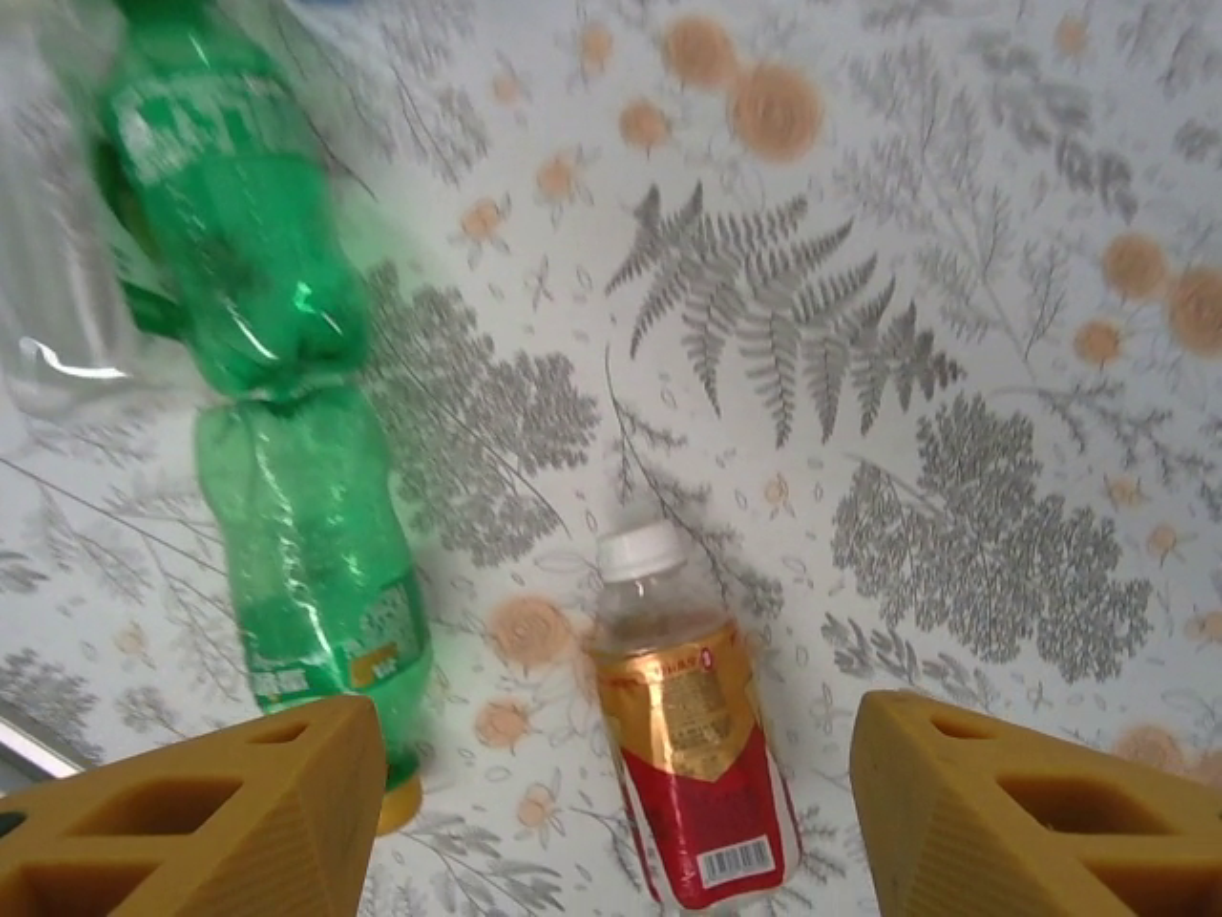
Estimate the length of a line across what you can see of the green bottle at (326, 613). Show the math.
True span ≈ 5.7 cm
Endpoints: (241, 633), (418, 593)
Apparent span = √((418 − 241)² + (633 − 593)²) = 181 px
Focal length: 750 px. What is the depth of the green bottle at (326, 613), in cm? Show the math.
Depth = focal length × true span / apparent span = 750 × 5.7 / 181 = 23.6 cm
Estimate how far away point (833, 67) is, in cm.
31.8
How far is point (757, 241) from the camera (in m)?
0.32
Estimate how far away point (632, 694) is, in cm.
25.6
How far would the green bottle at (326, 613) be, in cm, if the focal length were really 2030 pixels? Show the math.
Depth = focal length × true span / apparent span = 2030 × 5.7 / 181 = 63.9 cm
